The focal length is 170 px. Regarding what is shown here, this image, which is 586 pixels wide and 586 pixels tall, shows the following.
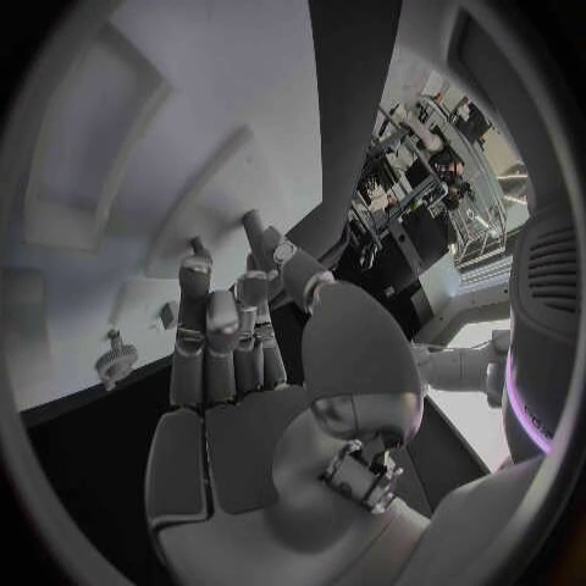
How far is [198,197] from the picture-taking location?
9.0cm

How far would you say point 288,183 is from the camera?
0.475ft

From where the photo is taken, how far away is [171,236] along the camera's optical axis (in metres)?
0.10

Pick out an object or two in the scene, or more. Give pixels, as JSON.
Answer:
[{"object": "board", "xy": [136, 183]}]

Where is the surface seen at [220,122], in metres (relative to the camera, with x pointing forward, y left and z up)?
(0.063, 0.035, 0.069)

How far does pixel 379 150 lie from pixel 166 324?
1.22 metres

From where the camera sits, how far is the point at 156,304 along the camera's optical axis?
0.460 ft

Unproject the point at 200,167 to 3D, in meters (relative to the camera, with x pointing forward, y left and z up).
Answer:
(0.076, 0.049, 0.056)

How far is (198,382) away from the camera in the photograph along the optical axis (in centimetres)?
7.6

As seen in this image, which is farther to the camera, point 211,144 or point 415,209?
point 415,209

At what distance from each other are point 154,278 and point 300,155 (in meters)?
0.15

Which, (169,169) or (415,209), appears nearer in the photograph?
(169,169)

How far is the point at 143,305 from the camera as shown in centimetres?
12.4

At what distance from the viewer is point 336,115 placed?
10.6 cm

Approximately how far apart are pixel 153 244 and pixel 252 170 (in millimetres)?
81

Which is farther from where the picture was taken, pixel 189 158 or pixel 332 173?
pixel 332 173

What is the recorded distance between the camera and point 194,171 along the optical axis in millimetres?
75

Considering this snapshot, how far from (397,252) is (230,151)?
1.21 meters
